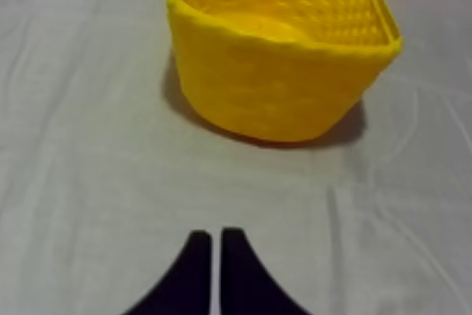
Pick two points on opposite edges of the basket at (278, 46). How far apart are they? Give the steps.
True span ≈ 16.8 cm
Edge pixels: (172, 43), (402, 43)
Apparent span = 402 - 172 = 230 px
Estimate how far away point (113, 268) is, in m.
0.27
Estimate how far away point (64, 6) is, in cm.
44.9
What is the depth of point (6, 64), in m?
0.37
